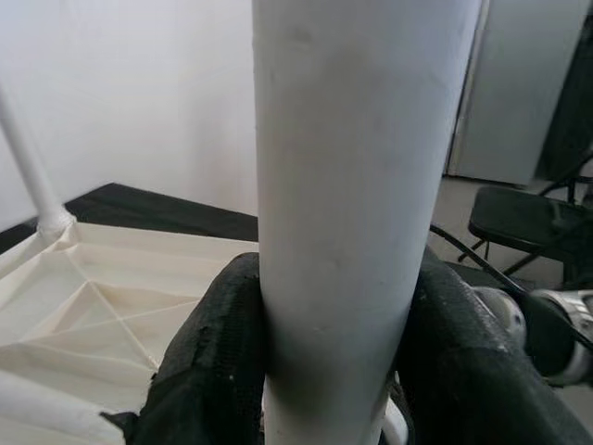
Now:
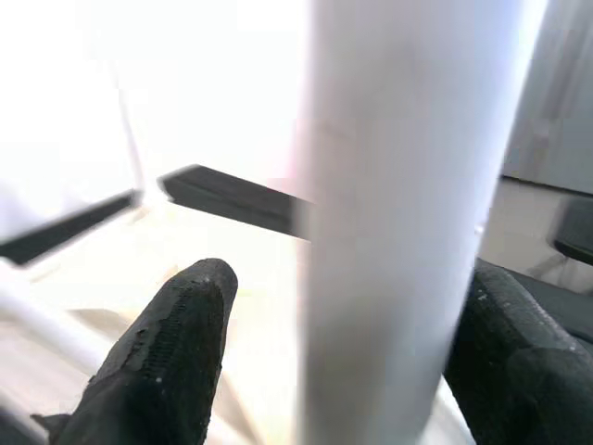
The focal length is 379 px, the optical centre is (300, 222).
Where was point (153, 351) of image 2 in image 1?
on the gripper
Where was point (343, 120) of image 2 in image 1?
moved
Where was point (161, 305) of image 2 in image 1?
on the gripper
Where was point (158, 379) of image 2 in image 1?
on the gripper
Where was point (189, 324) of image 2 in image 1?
on the gripper
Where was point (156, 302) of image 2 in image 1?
on the gripper
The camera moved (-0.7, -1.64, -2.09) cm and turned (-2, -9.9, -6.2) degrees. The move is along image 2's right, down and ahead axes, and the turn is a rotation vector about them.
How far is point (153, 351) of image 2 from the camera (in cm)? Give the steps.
Match in image 1: it moves with the camera, so can't triangulate
Depth by eye ≈ 6.2 cm
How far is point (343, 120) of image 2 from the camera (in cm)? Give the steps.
Match in image 1: it moved, so can't triangulate
Depth by eye ≈ 5.9 cm
